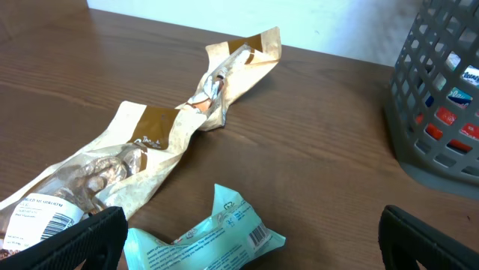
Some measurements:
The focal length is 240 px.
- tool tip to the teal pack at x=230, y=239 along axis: 0.062 metres
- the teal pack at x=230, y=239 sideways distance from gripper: left: 0.008 metres
